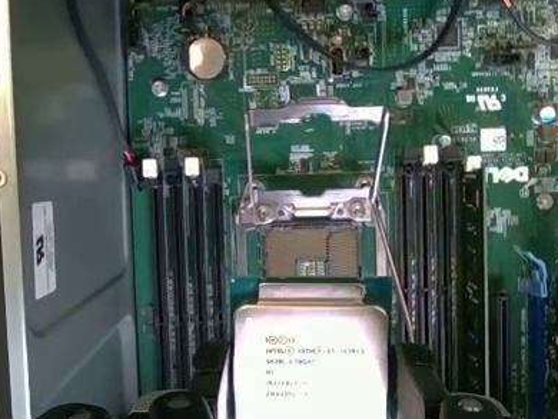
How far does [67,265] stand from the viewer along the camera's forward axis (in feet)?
0.656

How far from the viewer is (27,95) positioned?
0.166 meters

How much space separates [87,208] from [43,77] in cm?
6.2

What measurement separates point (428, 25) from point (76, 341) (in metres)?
0.221

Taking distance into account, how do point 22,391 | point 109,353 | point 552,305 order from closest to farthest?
point 22,391
point 109,353
point 552,305

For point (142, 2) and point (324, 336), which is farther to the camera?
point (142, 2)

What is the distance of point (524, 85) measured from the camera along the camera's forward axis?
0.941 feet

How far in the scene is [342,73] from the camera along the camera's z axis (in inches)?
11.21

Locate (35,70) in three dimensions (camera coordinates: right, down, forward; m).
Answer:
(-0.076, -0.043, 0.172)

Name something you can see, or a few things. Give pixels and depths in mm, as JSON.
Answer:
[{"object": "cpu", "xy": [308, 356], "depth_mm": 141}, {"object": "green motherboard", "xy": [495, 97], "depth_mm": 287}]

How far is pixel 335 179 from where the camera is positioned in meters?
0.290

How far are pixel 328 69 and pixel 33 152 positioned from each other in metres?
0.161

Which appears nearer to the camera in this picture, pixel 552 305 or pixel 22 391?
pixel 22 391

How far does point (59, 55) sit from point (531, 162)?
0.230 metres

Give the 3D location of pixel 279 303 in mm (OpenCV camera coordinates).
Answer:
(0, 24, 144)

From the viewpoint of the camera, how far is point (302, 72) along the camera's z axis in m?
0.284

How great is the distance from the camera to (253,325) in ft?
0.467

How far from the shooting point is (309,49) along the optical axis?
0.930 feet
